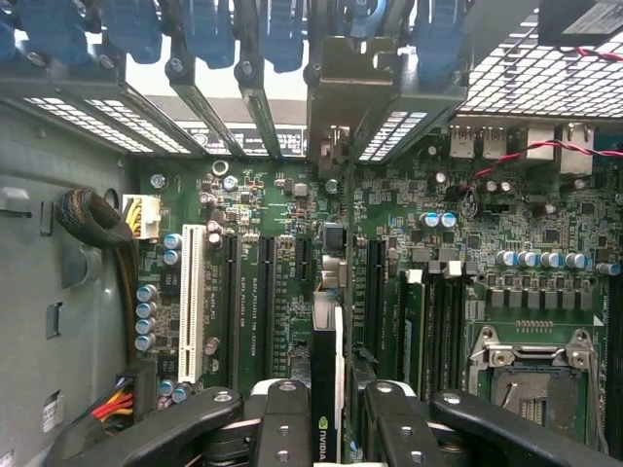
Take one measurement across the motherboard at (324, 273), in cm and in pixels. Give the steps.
Real size ≈ 27.5 cm
Edge pixels: (140, 257), (610, 300)
Apparent size = √((610 − 140)² + (300 − 257)²) = 472 px
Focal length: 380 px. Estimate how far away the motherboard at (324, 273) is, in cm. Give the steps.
Depth = focal length × real size / apparent size = 380 × 27.5 / 472 = 22.1 cm
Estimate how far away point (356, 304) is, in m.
0.220
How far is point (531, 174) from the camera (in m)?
0.217
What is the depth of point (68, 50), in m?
0.104
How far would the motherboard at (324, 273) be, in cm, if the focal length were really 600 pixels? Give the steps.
Depth = focal length × real size / apparent size = 600 × 27.5 / 472 = 35.0 cm
